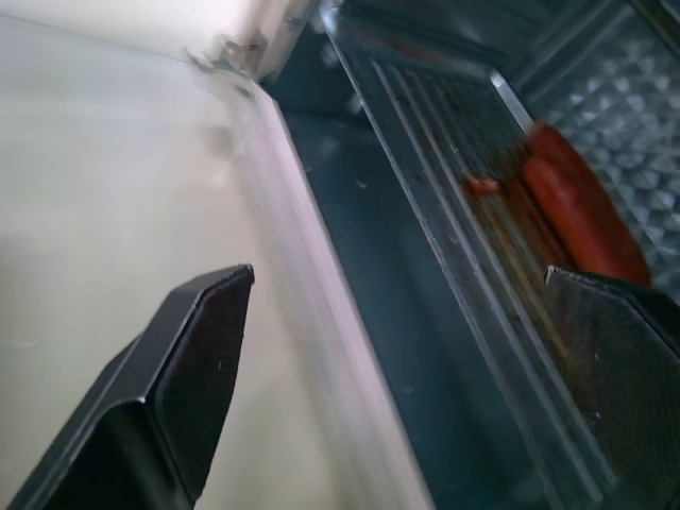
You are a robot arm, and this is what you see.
Question: How far is it from the point at column 226, row 313 over to the tray at pixel column 483, row 138 in mm? Digits only.
Answer: 276

Question: So how far away from us is the point at column 226, row 313 in this picture in mm? Digits only.
Answer: 84

Question: Is the tray at pixel column 483, row 138 less than 200 mm away from where the picture was taken?
Answer: No.

Question: Work out how far the point at column 475, row 328 is from the camera's viewpoint. Answer in mm. Digits only.
Answer: 178

Question: Check whether the point at column 577, row 233 lies at a greater depth than the point at column 579, row 121.
Answer: No.

